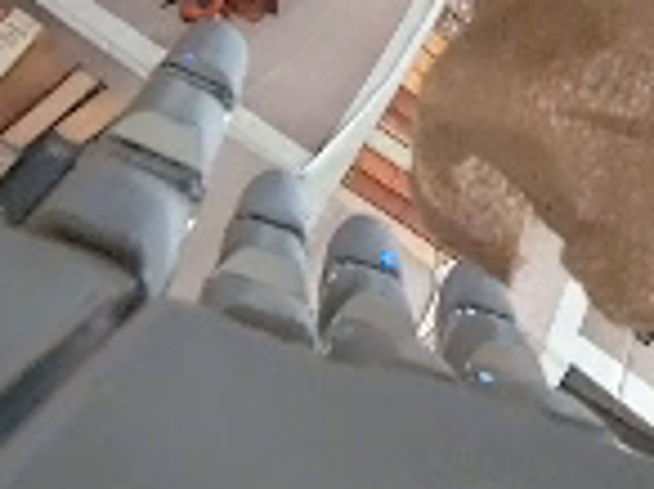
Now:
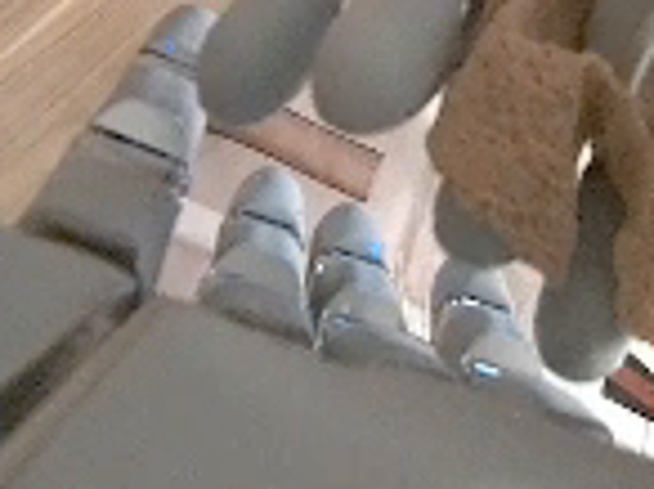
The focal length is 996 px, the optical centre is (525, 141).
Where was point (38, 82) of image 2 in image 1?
out of view
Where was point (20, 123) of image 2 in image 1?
out of view
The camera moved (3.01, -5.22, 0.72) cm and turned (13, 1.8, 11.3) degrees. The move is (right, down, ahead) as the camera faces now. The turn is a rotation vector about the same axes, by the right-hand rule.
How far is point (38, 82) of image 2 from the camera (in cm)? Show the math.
In image 1: out of view, so can't triangulate
Depth by eye: about 47.9 cm
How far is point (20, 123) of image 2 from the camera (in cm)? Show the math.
In image 1: out of view, so can't triangulate
Depth by eye: about 47.9 cm
